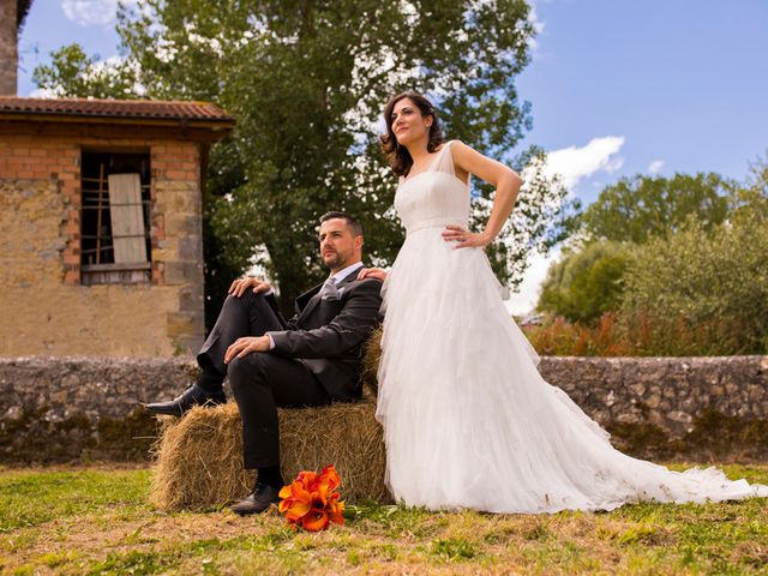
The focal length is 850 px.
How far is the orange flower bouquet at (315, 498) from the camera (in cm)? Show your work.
Edge pixels: (277, 505), (344, 505)
Actual span ≈ 29.6 cm
Span in pixels = 344 − 277 = 67 px
Depth = focal length × actual span / span in pixels = 850 × 29.6 / 67 = 375.5 cm
